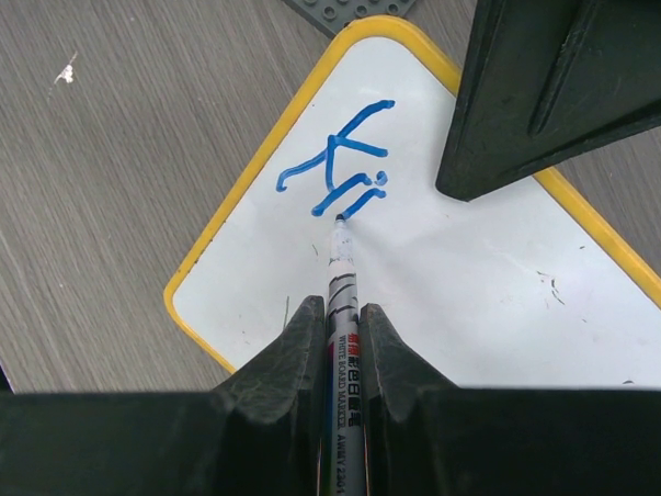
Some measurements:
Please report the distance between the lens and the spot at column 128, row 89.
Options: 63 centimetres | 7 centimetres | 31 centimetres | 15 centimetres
31 centimetres

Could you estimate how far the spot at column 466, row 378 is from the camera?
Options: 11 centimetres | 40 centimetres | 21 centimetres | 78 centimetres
21 centimetres

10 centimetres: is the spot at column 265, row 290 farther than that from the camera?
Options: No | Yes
Yes

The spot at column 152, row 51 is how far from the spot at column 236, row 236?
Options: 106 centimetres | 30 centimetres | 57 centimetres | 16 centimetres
16 centimetres

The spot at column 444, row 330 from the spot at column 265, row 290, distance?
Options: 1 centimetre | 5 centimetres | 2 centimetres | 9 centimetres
9 centimetres

